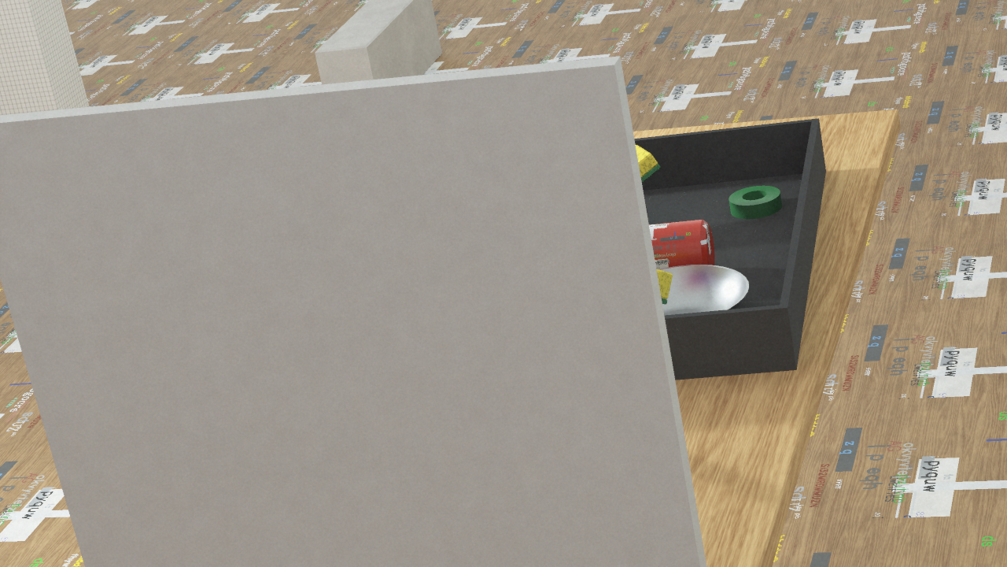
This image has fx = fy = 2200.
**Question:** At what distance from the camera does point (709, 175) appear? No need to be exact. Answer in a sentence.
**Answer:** Measured from the camera, point (709, 175) is 10 ft away.

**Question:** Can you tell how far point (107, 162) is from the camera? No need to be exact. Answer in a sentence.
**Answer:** From where the picture was taken, point (107, 162) is about 6 ft away.

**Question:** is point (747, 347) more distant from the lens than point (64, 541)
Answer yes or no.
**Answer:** No

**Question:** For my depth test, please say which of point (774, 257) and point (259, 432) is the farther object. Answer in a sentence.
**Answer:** Seen from the camera, of point (774, 257) and point (259, 432) the further one is point (774, 257).

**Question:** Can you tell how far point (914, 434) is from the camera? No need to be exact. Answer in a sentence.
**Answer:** Along the camera's viewing axis, point (914, 434) is 12 ft out.

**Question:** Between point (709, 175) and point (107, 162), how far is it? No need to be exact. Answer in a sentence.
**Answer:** Point (107, 162) and point (709, 175) sit about 4 ft from each other.

